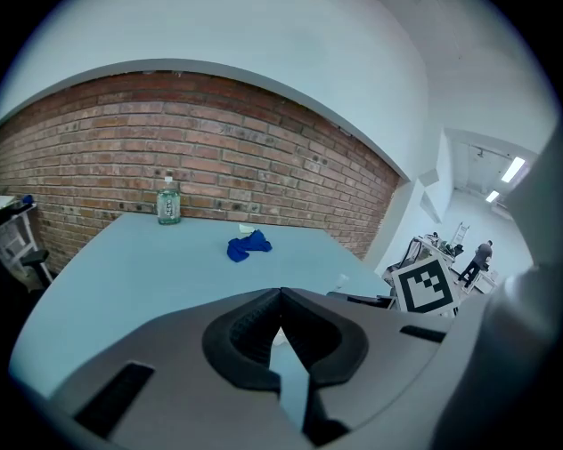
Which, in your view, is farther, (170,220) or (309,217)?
(309,217)

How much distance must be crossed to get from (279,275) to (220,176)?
52.5cm

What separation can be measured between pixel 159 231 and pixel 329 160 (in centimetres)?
97.8

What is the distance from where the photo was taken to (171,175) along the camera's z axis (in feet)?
1.66

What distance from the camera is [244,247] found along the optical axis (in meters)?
0.49

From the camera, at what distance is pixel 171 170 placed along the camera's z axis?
1.624ft

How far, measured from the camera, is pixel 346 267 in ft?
1.94

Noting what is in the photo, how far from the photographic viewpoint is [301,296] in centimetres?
8.8

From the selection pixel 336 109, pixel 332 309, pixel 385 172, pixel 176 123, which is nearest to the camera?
pixel 332 309

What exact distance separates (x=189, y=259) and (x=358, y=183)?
1173 mm

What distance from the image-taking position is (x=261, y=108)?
52.0 cm

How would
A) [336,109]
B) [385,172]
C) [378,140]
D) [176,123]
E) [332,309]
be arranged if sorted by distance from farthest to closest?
[385,172]
[378,140]
[336,109]
[176,123]
[332,309]

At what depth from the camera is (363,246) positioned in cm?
143.1

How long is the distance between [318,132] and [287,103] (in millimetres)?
238

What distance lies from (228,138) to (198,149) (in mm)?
149

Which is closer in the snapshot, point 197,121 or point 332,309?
point 332,309

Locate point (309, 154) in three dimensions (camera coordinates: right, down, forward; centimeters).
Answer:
(16.3, -41.1, 71.8)

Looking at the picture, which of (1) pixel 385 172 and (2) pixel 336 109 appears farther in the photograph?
(1) pixel 385 172

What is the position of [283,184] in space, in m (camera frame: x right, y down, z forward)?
(0.013, -0.230, 0.743)

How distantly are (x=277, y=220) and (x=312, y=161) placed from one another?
1.359 feet

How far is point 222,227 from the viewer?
633 millimetres

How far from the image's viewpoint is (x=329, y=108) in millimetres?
502

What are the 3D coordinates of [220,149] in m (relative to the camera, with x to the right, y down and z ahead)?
(-0.283, -0.351, 0.546)
